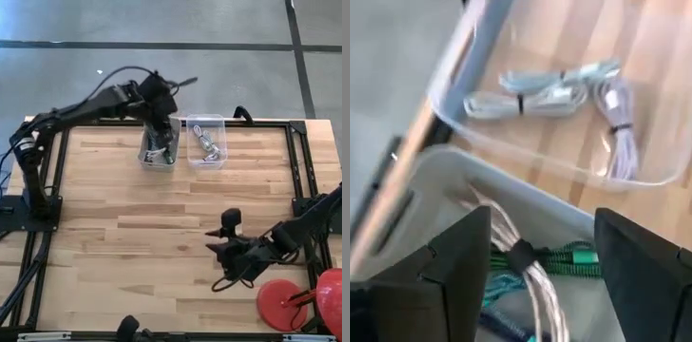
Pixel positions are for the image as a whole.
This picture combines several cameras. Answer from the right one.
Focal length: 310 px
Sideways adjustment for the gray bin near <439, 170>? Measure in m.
Looks like 0.067 m to the left.
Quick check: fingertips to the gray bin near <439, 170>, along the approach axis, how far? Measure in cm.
11.7 cm more.
